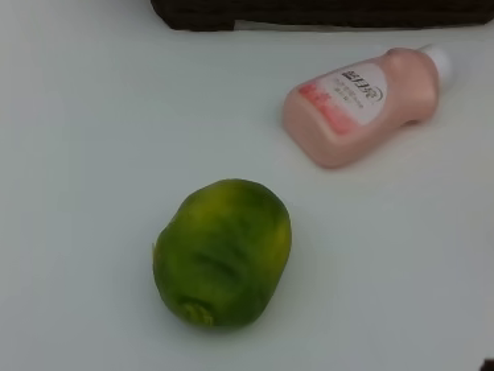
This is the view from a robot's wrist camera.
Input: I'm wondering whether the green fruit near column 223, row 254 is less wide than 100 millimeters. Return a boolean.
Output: True
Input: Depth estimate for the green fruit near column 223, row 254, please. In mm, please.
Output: 357
